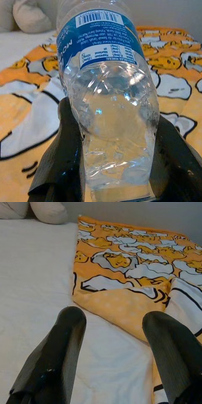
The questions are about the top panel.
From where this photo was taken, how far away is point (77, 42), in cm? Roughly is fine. 9 centimetres
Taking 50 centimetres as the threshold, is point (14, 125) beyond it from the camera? no
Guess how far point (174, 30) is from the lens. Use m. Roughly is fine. 1.03 metres
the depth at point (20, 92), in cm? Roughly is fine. 35 centimetres
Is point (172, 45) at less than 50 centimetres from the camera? no
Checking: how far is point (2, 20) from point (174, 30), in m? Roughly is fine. 1.02 metres
